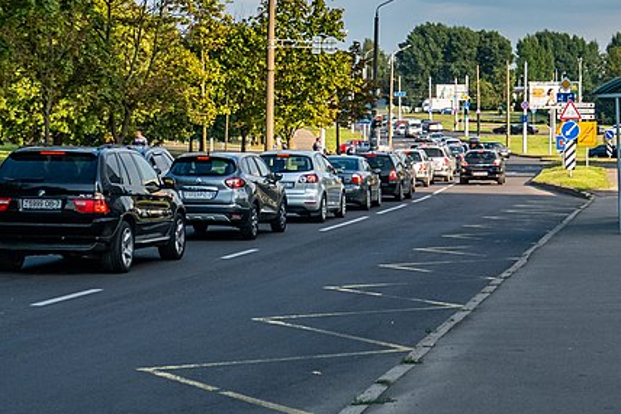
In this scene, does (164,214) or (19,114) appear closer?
(164,214)

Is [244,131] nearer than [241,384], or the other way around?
[241,384]

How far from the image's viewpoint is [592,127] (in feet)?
190

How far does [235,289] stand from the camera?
17.1 m

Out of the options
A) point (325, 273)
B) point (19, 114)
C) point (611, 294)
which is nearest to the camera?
point (611, 294)

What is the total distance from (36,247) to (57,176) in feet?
3.31

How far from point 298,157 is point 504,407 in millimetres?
24707

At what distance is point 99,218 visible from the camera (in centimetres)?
1877

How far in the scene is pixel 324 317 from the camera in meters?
14.3

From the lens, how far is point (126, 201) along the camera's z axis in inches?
765

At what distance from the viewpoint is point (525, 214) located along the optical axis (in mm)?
35488

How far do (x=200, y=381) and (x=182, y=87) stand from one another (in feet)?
114

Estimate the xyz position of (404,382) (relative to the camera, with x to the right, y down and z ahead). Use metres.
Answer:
(0.68, 1.27, 9.87)

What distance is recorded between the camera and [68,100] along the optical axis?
41.6 m

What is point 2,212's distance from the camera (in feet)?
61.6

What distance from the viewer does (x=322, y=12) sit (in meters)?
67.2

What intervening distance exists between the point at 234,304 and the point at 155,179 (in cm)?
600

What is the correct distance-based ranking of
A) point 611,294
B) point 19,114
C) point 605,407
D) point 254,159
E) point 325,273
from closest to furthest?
point 605,407 → point 611,294 → point 325,273 → point 254,159 → point 19,114

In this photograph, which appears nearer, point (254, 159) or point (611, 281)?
point (611, 281)

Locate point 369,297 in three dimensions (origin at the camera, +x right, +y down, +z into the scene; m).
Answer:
(0.70, 1.08, 16.33)

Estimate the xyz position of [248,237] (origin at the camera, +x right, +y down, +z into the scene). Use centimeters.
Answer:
(-120, 59, 2655)

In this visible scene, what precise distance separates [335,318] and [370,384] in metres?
3.98

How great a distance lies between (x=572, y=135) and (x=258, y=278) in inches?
1285
